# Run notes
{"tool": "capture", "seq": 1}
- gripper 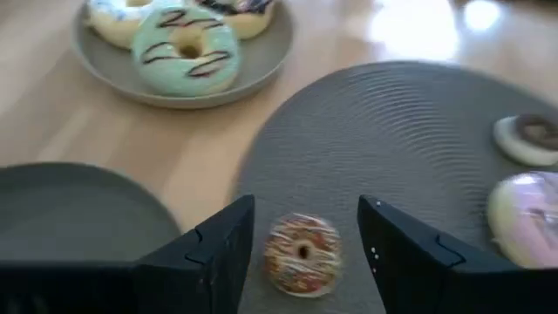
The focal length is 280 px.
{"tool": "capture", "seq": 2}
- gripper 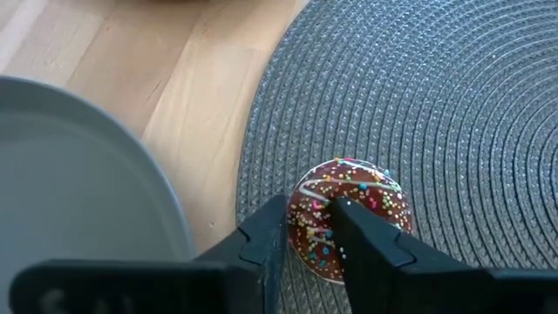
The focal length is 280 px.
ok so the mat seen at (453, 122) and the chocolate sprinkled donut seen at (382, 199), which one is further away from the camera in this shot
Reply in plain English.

I'd go with the mat.

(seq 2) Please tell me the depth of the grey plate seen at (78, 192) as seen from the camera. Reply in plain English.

It's 11.9 cm away.

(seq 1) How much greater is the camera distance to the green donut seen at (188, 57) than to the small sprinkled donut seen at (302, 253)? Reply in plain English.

I'd say 6.0 cm.

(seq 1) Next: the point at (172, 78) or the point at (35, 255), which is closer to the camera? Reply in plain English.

The point at (35, 255) is closest.

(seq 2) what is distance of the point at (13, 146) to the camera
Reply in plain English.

Close to 12.4 cm.

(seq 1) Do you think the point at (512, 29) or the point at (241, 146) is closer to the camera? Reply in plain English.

The point at (241, 146) is the nearer one.

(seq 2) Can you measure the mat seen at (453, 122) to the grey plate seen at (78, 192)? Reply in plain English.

The distance is about 17.5 cm.

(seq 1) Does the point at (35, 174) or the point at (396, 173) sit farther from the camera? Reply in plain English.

The point at (396, 173), I'd say.

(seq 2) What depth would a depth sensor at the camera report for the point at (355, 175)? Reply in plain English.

I'd estimate 10.6 cm.

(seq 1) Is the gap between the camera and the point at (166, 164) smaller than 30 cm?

Yes.

